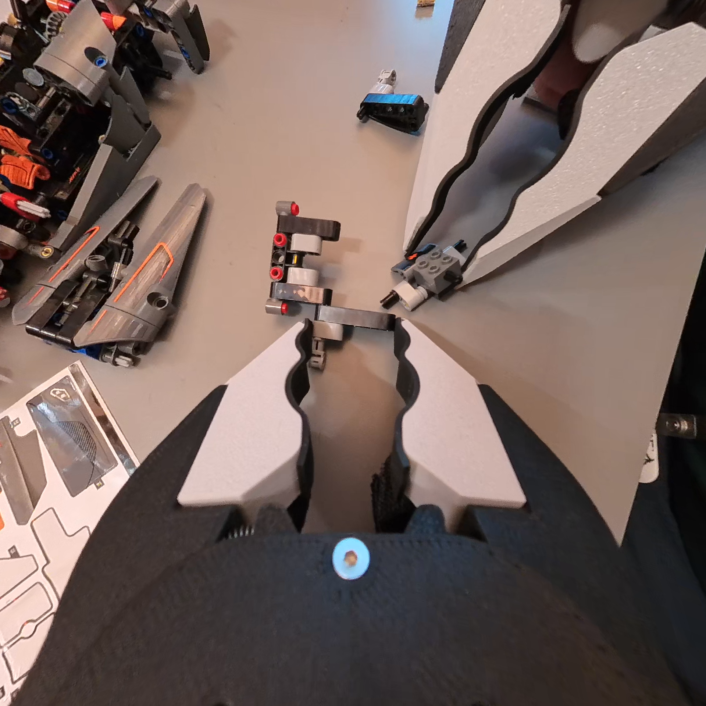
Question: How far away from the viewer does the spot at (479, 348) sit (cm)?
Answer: About 15.1 centimeters.

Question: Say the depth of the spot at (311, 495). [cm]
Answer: About 13.7 centimeters.

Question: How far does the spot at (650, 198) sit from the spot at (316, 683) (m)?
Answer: About 0.252 meters.

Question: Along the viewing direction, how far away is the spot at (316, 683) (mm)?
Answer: About 38 millimeters.

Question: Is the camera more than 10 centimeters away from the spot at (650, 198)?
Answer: Yes.

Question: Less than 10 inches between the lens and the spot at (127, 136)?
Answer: Yes.

